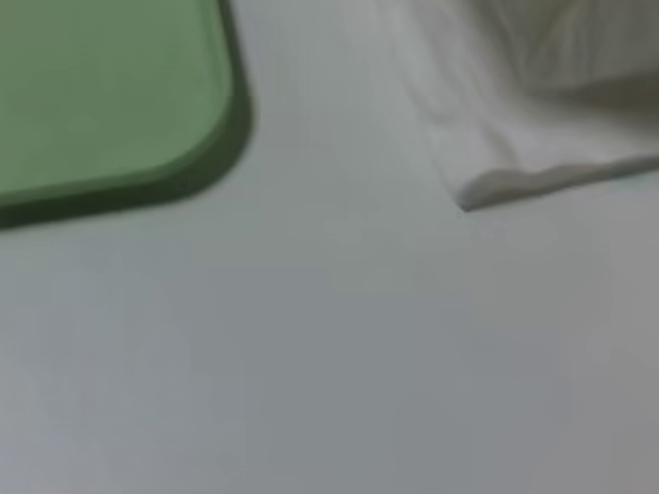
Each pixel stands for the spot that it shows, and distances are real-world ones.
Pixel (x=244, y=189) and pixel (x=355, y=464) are 0.092 metres apart.
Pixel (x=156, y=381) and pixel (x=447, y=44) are 0.141 metres apart.
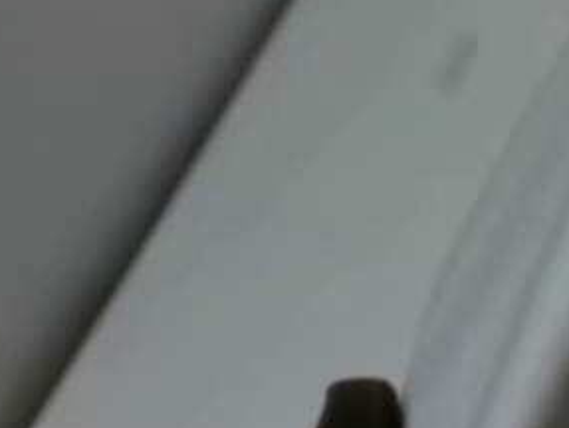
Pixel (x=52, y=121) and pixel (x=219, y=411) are 0.147 metres apart.
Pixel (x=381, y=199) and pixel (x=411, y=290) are 0.051 metres apart.
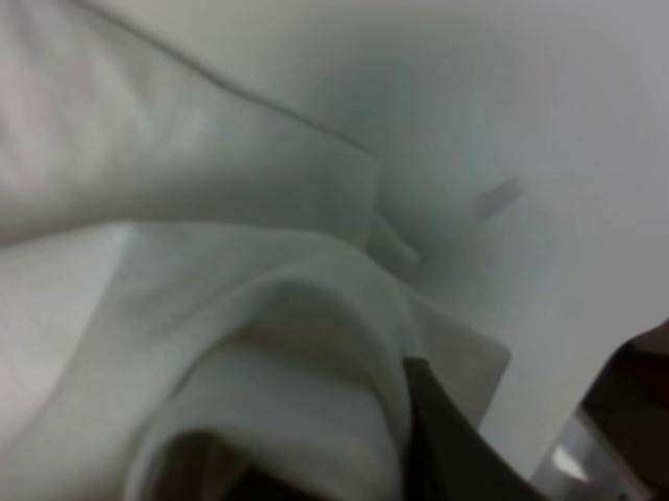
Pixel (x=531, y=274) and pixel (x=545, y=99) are 0.081 metres apart.
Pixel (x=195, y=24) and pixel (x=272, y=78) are 0.033 metres apart.
